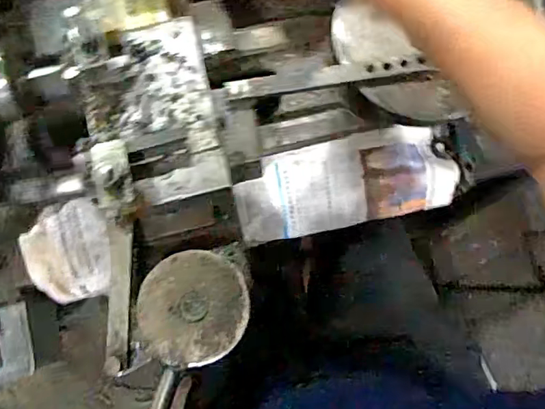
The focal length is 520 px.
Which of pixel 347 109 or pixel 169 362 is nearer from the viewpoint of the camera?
pixel 169 362

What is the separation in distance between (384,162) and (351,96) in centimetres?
12.5

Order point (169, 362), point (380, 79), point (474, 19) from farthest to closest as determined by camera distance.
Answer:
point (380, 79), point (169, 362), point (474, 19)

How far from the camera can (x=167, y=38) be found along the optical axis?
501 mm

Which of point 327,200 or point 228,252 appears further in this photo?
point 327,200

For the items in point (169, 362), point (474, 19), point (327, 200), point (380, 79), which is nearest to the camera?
point (474, 19)

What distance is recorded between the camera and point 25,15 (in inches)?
27.76

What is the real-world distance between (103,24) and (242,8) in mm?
151

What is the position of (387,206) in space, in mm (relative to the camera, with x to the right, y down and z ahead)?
(147, 3, 663)

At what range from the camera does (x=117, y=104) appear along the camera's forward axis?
19.02 inches

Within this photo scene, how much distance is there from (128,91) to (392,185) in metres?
0.343

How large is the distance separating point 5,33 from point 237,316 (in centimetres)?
51.2

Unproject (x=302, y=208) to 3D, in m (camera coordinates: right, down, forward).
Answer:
(0.038, 0.005, 0.657)

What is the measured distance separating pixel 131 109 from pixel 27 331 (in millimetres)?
393

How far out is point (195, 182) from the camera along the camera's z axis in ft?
1.573

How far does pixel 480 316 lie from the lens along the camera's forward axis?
66.5cm

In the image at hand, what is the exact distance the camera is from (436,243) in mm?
1161

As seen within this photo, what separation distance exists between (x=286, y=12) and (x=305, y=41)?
0.038 metres

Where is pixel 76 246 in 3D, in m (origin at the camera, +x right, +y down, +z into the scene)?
(-0.240, 0.052, 0.644)

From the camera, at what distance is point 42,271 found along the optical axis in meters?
0.644

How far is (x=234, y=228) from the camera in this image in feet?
1.713

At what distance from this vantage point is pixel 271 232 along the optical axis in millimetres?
661

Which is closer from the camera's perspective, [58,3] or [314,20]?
[314,20]
